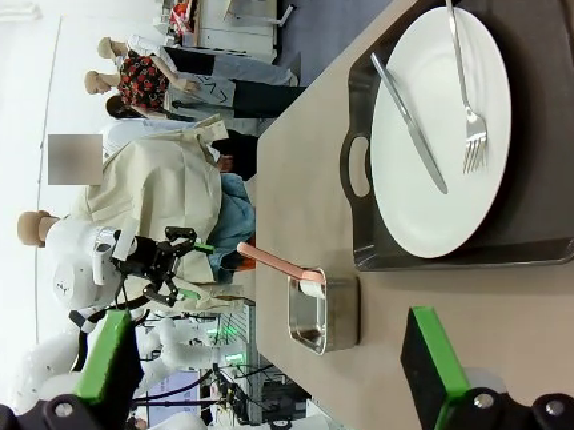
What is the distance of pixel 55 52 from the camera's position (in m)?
4.43

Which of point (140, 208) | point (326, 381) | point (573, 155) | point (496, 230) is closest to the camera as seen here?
point (573, 155)

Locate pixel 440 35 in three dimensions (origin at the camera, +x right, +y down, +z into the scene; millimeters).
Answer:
(161, -186, 462)

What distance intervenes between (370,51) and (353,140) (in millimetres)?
133

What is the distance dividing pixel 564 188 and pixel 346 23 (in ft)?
8.84

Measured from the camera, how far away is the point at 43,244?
5.499 feet

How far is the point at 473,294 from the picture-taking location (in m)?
0.44

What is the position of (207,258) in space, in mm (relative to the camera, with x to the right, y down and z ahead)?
(-290, 161, 1739)

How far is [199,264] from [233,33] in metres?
3.13

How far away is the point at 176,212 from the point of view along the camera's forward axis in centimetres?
174.7

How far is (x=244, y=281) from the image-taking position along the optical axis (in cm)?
188.9

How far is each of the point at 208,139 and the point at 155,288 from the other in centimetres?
115.0

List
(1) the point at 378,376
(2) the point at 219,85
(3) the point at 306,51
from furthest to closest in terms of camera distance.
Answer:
(3) the point at 306,51
(2) the point at 219,85
(1) the point at 378,376

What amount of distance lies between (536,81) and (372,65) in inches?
11.70

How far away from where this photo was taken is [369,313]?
0.65m

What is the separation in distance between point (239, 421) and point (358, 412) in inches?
69.86

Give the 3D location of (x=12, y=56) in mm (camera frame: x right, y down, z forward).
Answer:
(-2868, -1627, 4282)

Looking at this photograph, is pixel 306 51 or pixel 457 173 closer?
pixel 457 173

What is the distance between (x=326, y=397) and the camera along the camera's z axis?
785 mm

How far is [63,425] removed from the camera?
0.09 m

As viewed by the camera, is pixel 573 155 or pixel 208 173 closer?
pixel 573 155

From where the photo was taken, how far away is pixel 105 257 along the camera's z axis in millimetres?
817

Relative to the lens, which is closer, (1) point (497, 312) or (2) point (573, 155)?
(2) point (573, 155)
